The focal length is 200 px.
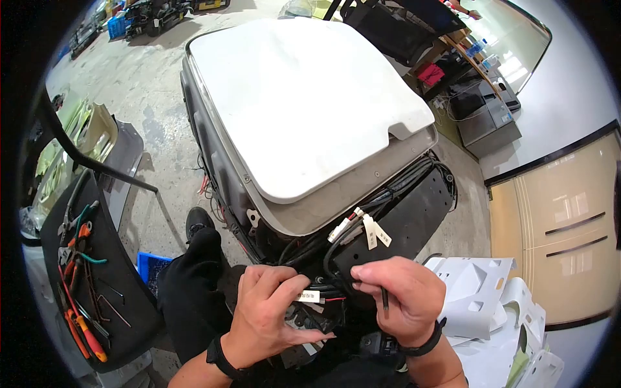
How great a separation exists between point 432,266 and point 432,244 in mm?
231

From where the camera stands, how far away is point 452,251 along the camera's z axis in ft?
3.94

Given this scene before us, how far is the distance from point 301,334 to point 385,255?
0.461ft

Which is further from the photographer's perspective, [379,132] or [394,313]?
[379,132]

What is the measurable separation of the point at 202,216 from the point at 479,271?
1197mm

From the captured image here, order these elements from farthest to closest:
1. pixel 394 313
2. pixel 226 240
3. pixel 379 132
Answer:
pixel 226 240 → pixel 379 132 → pixel 394 313

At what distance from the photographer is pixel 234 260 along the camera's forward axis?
68.5cm

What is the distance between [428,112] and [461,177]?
1.77 metres

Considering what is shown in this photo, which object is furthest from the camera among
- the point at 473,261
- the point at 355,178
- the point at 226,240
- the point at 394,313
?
the point at 473,261

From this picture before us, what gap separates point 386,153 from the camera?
293 millimetres

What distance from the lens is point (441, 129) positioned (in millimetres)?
1666

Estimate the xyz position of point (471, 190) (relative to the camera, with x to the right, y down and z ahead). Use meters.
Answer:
(1.482, -0.144, 1.622)

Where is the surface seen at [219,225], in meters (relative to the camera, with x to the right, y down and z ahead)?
(-0.408, 0.082, 0.693)

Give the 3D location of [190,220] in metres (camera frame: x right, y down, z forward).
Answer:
(-0.499, 0.058, 0.619)

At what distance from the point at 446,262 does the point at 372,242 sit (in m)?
0.93

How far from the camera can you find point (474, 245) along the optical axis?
1398mm

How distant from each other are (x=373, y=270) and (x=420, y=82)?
2381 mm

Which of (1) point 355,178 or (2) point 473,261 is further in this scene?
(2) point 473,261

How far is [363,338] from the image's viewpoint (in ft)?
0.69

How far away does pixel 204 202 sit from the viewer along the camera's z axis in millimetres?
688

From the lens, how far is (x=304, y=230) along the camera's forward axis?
7.95 inches

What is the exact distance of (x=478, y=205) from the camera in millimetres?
1644
